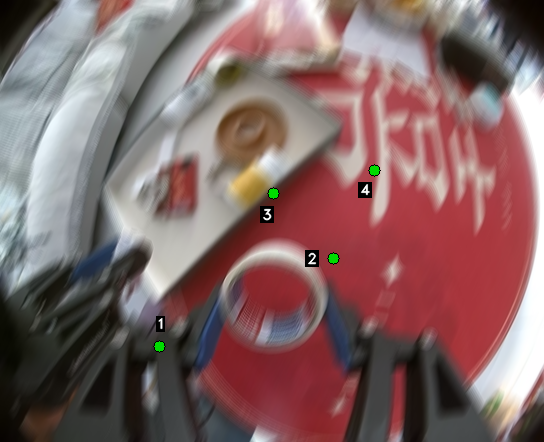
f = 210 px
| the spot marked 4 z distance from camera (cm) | 21 |
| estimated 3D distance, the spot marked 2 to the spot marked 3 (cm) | 9 |
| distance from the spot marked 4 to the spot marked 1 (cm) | 24 |
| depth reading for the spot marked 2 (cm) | 21 |
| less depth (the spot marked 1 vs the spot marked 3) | spot marked 1 |
